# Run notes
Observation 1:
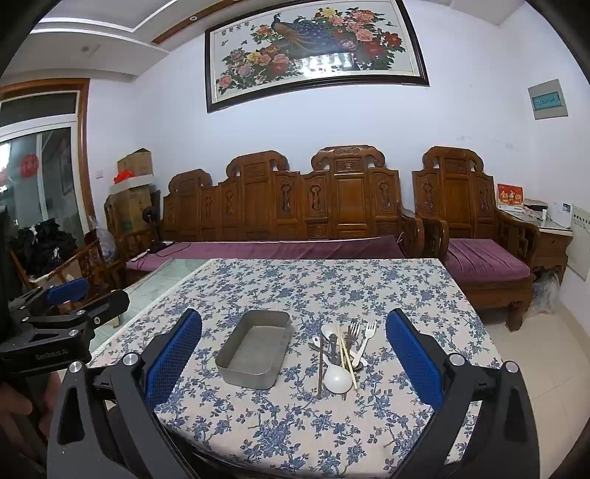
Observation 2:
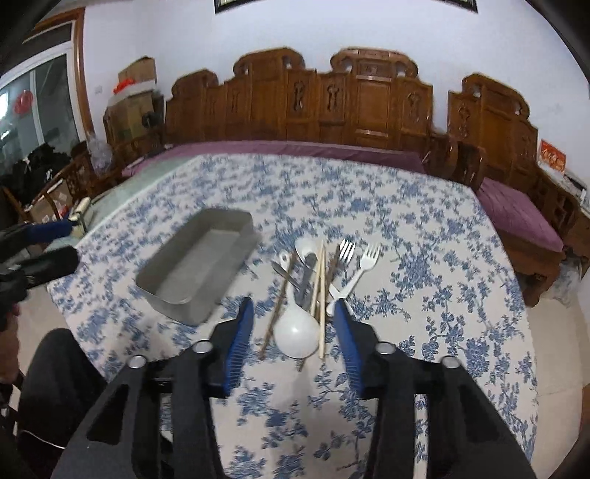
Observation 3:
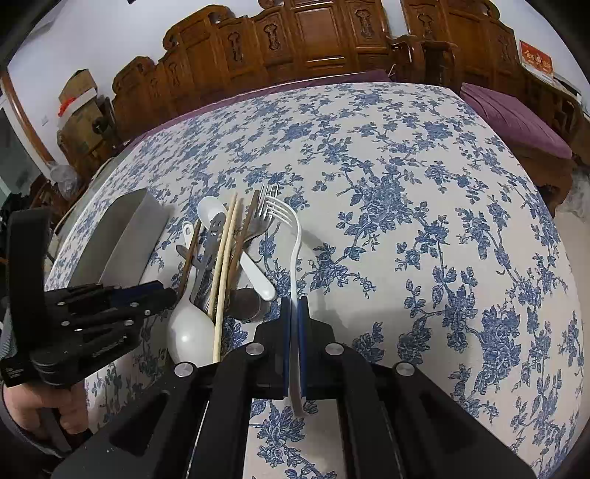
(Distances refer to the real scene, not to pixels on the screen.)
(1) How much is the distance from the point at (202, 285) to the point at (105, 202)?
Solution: approx 0.50 meters
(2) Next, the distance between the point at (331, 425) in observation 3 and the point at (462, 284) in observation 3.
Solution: I'd say 0.15 meters.
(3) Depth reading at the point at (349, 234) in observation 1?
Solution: 1.53 meters, roughly.
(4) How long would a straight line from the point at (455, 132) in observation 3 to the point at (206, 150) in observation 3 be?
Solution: Roughly 0.45 meters in a straight line.
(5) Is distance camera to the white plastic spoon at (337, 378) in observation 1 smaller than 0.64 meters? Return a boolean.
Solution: True
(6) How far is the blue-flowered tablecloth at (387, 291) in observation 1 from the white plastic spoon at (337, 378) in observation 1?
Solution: It's about 0.38 meters.
